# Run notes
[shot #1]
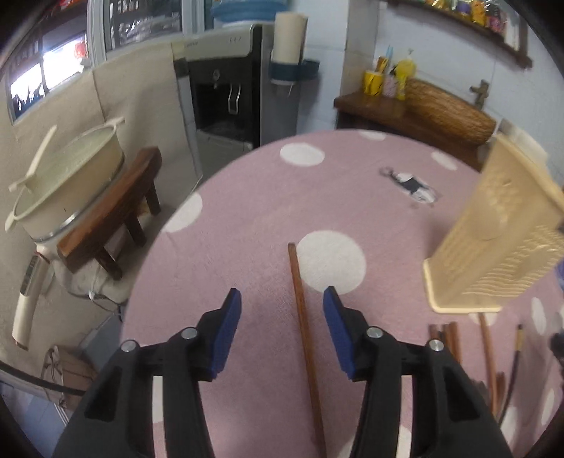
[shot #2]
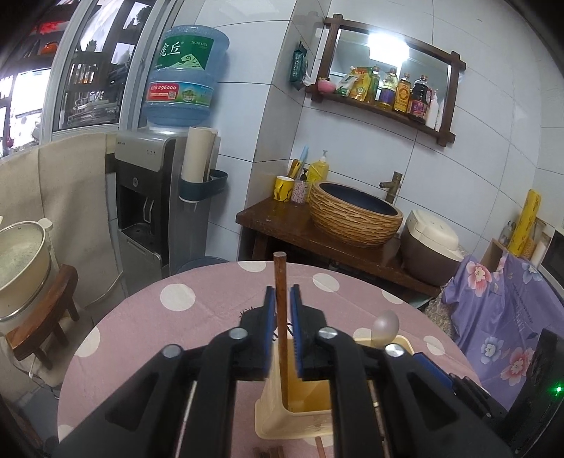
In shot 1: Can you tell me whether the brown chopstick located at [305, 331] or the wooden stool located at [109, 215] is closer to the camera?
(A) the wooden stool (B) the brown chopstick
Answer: (B)
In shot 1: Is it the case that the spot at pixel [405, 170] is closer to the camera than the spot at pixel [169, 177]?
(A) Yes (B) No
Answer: (A)
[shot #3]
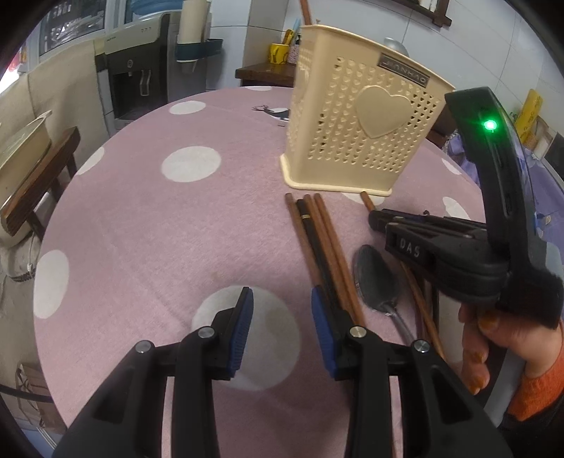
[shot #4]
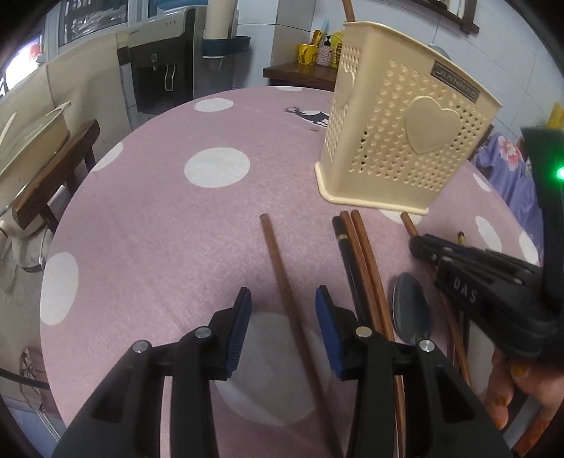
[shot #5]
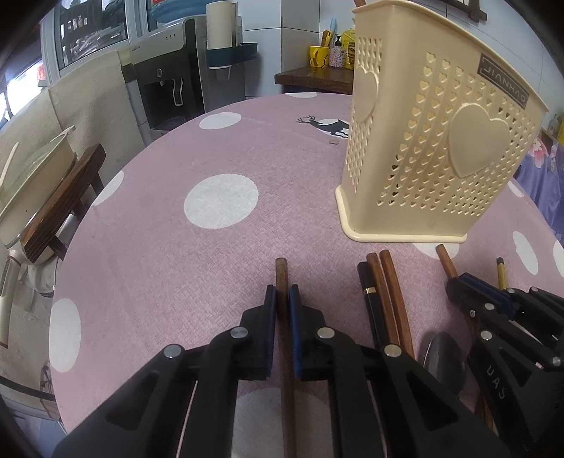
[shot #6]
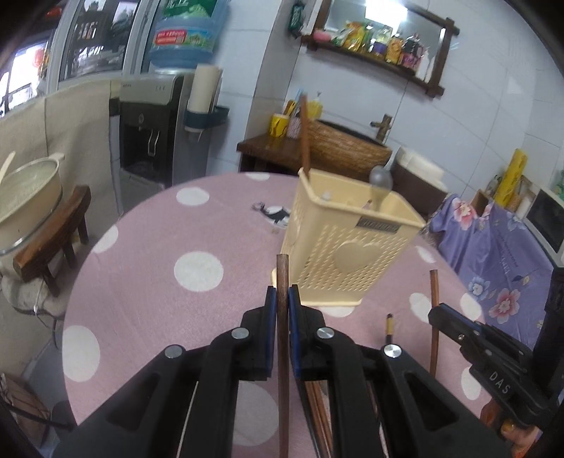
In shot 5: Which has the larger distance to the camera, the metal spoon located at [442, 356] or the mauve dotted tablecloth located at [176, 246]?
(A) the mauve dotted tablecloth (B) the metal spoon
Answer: (A)
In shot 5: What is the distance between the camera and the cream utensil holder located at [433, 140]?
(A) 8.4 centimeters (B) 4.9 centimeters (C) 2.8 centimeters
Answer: (A)
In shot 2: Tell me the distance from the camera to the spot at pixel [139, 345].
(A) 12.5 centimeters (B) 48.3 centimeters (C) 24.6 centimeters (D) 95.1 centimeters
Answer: (C)
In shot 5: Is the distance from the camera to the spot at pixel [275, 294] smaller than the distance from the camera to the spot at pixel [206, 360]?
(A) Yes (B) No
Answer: (B)
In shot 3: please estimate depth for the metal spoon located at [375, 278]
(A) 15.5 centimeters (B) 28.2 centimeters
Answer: (A)
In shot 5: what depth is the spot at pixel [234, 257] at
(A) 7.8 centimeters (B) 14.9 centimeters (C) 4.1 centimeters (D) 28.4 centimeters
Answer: (B)
